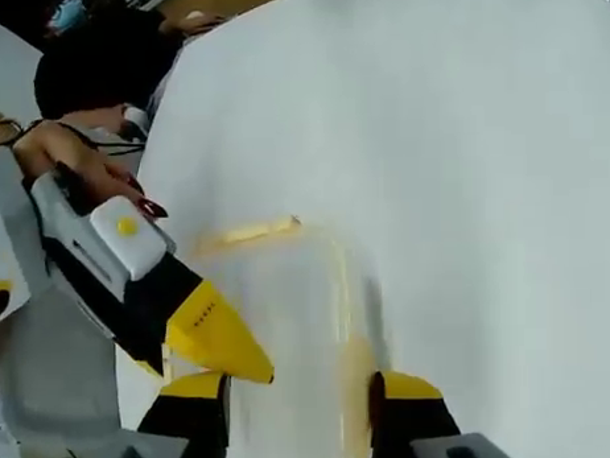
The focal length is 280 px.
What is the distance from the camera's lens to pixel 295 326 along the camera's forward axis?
188mm

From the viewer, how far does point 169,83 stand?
39.0cm

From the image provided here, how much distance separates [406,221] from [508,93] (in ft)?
0.535

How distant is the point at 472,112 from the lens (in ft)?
0.612

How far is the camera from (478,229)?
6.38 inches

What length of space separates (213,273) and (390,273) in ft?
0.472

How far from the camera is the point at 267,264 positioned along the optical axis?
0.211 metres

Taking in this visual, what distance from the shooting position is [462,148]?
0.182 m

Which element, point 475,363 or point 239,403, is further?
point 239,403

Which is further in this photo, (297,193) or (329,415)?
(297,193)

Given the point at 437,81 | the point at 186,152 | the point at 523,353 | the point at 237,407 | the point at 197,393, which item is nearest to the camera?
the point at 197,393

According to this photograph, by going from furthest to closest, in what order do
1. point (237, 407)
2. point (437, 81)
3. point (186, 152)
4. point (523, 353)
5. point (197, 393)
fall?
point (186, 152), point (437, 81), point (237, 407), point (523, 353), point (197, 393)

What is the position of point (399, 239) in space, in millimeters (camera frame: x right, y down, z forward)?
(64, 7, 181)

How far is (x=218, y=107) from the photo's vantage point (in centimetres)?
30.1

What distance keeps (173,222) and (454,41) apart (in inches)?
13.99

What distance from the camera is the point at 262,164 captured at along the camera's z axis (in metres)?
0.245

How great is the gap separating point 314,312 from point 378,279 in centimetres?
4.9

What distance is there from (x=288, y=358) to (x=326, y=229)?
9.7cm

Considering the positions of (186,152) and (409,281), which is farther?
(186,152)

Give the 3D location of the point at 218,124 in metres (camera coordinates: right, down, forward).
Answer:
(-0.097, -0.119, 0.290)

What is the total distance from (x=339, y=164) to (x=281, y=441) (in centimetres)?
21.8

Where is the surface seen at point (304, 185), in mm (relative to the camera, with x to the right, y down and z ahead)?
(0, -35, 222)

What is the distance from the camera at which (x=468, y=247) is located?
16.2 centimetres
